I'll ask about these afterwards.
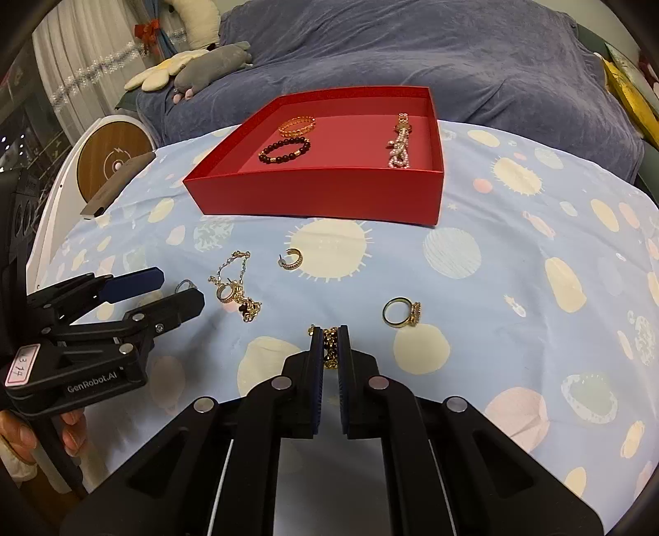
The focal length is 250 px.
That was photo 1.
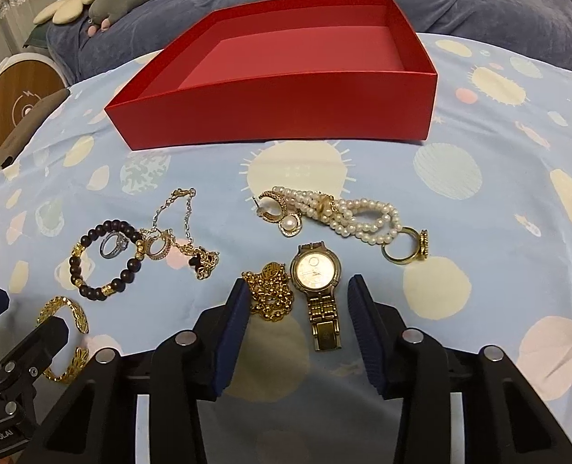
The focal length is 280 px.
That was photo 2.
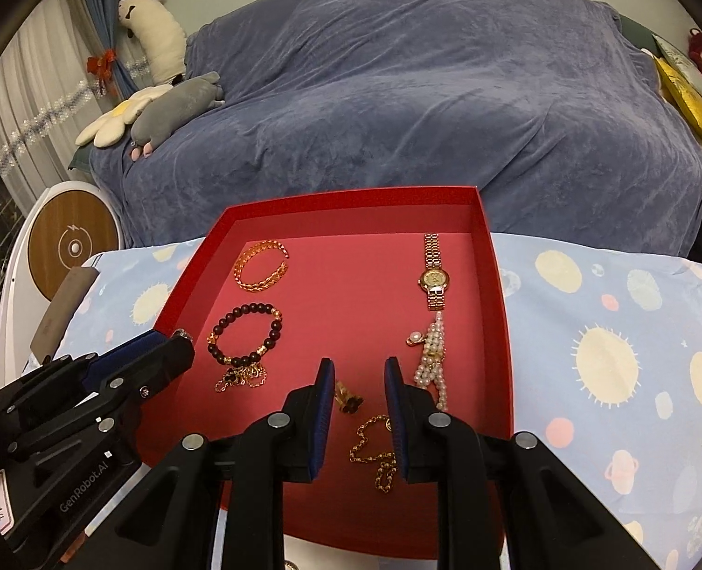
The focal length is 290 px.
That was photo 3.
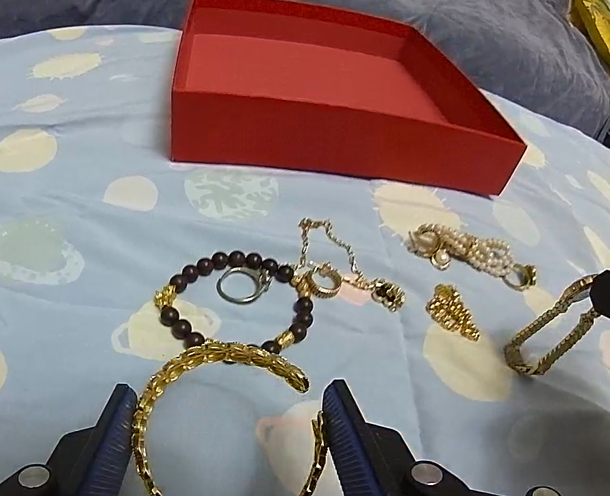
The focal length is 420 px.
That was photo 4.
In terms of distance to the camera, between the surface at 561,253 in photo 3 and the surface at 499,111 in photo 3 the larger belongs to the surface at 499,111 in photo 3.
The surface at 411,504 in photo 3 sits 122 mm from the camera.
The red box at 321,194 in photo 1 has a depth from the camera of 191 mm.
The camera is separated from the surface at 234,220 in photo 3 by 278 mm.
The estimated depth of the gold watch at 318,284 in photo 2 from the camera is 119 mm.
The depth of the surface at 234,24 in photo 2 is 304 mm.
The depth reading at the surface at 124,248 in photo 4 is 189 mm.
